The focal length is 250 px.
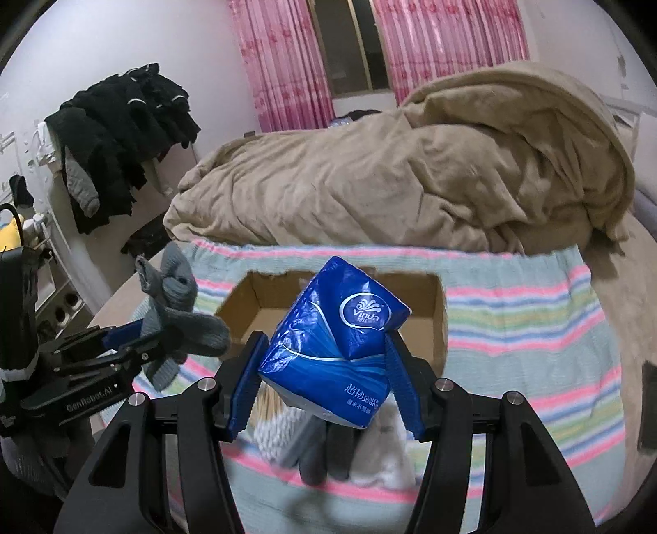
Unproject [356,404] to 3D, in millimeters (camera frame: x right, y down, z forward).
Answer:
(14, 60, 101)

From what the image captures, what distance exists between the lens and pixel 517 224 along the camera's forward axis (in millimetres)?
341

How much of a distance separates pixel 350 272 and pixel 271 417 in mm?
153

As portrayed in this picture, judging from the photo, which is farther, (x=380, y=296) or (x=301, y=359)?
(x=380, y=296)

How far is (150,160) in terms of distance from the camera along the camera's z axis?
4.197ft

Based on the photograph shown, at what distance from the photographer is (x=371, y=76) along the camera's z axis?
2.105 m

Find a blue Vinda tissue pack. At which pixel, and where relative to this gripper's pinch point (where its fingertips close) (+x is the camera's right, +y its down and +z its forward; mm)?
(333, 337), offset (3, -7, -20)

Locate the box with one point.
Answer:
[435,312]

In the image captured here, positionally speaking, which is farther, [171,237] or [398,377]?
[171,237]

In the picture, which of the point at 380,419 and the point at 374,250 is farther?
the point at 374,250

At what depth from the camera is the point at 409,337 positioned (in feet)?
0.914

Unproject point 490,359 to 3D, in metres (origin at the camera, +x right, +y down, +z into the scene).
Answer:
(0.191, 0.104, 0.234)

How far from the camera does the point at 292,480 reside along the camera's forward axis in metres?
0.169

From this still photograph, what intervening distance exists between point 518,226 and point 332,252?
33.7cm

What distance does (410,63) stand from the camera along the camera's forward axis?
5.781 feet

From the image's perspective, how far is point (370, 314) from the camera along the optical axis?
0.387 ft

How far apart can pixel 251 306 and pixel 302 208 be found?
0.756 feet

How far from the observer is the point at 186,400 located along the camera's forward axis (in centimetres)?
6.3

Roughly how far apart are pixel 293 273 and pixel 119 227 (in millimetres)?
1763

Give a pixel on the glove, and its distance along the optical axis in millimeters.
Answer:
(181,312), 167 millimeters
